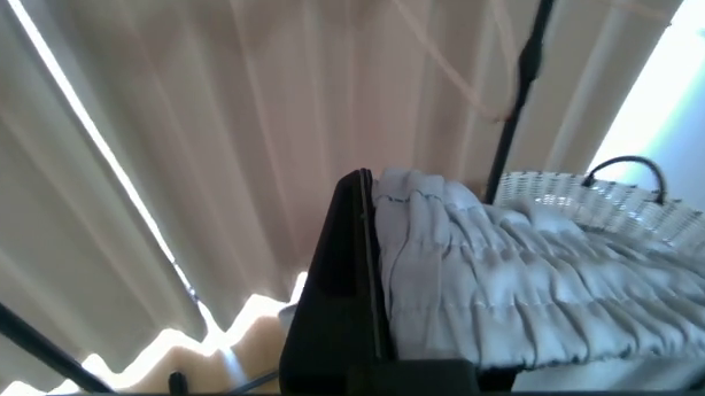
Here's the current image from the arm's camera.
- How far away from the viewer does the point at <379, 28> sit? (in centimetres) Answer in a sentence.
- It's roughly 68.1 centimeters from the lens.
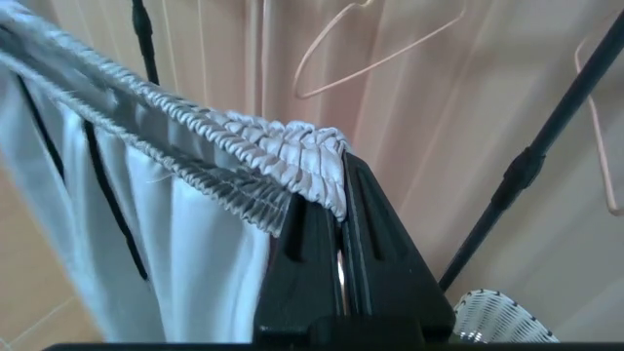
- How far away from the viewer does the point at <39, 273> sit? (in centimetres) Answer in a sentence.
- It's roughly 99.3 centimeters from the lens.
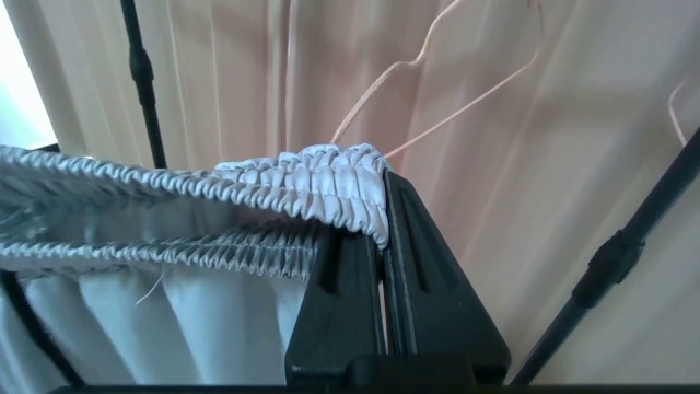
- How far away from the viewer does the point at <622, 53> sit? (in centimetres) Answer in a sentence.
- It's roughly 47.5 centimeters from the lens.
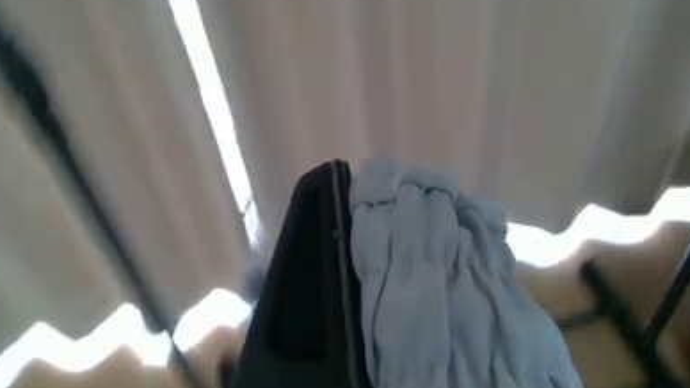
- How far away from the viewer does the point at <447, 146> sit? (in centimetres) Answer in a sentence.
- It's roughly 95.7 centimeters from the lens.
